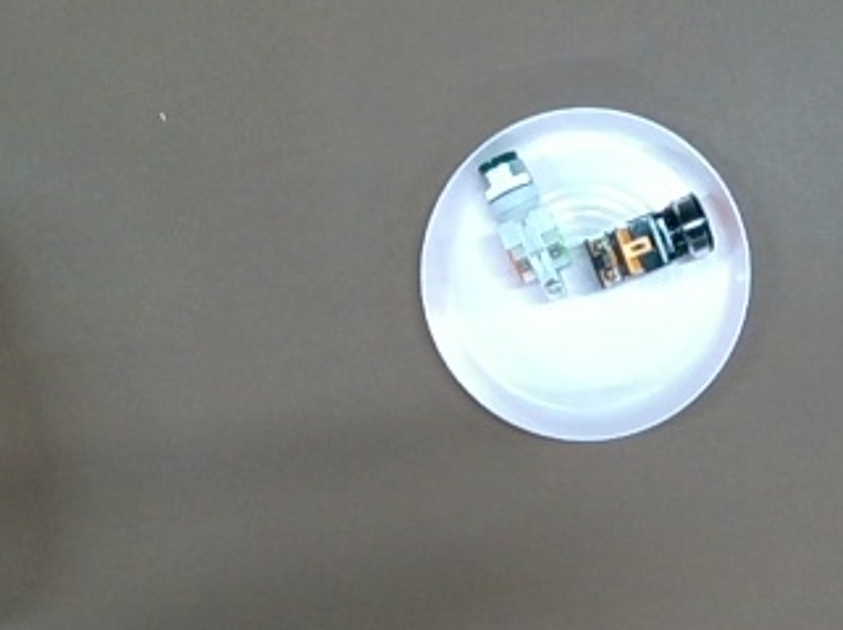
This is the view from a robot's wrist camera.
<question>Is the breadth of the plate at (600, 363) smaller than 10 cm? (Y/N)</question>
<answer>N</answer>
